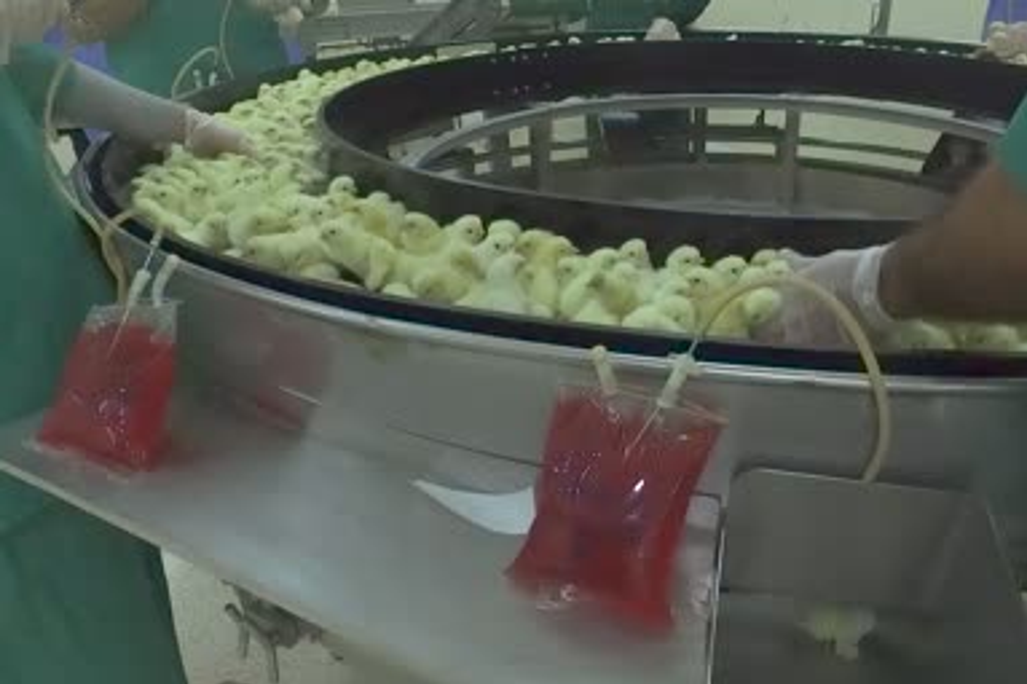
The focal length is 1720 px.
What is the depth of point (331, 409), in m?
2.048
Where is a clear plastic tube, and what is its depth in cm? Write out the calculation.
Pixel: (848, 331)
Opposite edges: (733, 288), (891, 419)
Apparent span = √((891 − 733)² + (419 − 288)²) = 205 px
Physical span ≈ 20.9 cm
Depth = focal length × physical span ÷ apparent span = 1720 × 20.9 ÷ 205 = 175.4 cm
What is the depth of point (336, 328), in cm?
197.5
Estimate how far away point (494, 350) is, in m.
1.888
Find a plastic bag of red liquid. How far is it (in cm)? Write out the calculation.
Pixel: (615, 502)
Opposite edges: (591, 602), (639, 398)
Apparent span = √((639 − 591)² + (602 − 398)²) = 210 px
Physical span ≈ 20.8 cm
Depth = focal length × physical span ÷ apparent span = 1720 × 20.8 ÷ 210 = 170.4 cm
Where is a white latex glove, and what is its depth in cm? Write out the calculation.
Pixel: (837, 282)
Opposite edges: (760, 339), (886, 250)
Apparent span = √((886 − 760)² + (339 − 250)²) = 154 px
Physical span ≈ 16.9 cm
Depth = focal length × physical span ÷ apparent span = 1720 × 16.9 ÷ 154 = 188.8 cm
